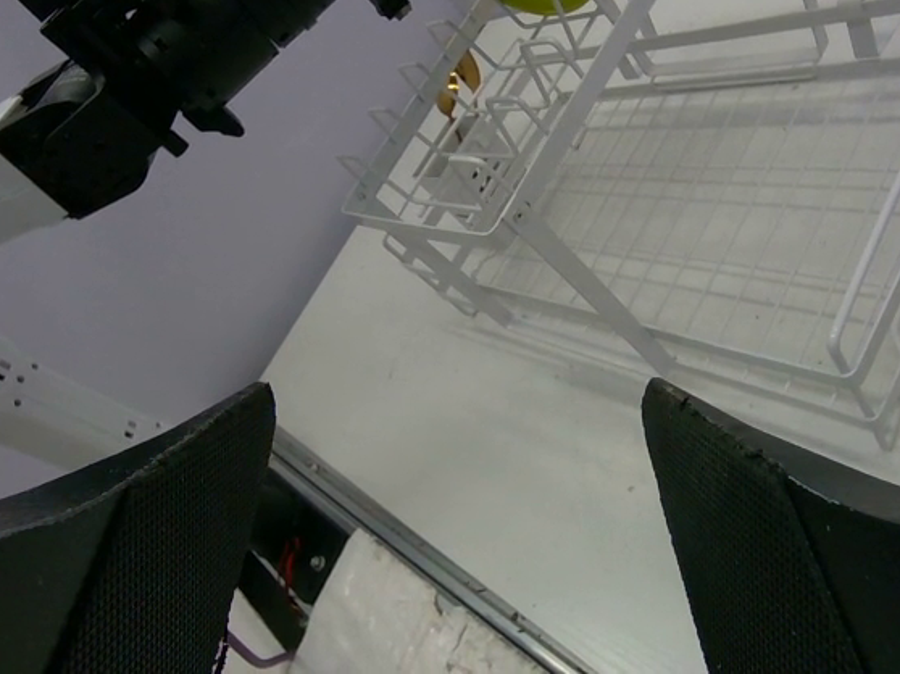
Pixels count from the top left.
[INFO] the rack at (712, 223) left/right of gripper: right
[INFO] forward reach from the jaw tips to the rack at (712, 223) (centimetres): 30.5
